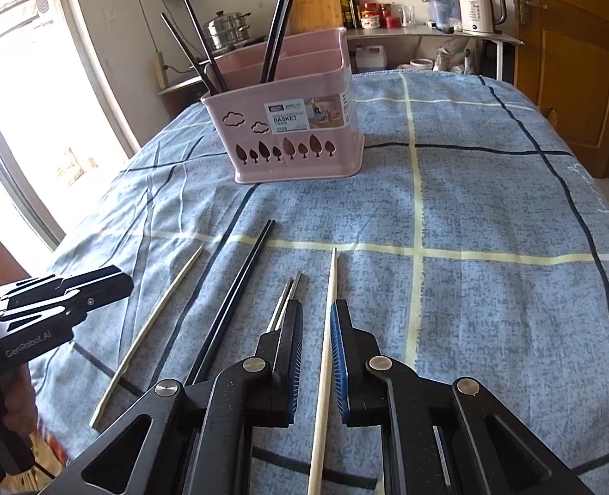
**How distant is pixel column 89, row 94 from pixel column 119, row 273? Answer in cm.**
155.1

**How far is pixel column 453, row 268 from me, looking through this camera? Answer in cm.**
18.0

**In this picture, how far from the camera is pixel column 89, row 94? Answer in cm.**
101.8

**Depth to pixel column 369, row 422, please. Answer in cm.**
6.3

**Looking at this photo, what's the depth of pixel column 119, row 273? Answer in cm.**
17.9

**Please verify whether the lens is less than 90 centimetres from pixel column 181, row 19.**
no

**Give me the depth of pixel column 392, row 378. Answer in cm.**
6.9

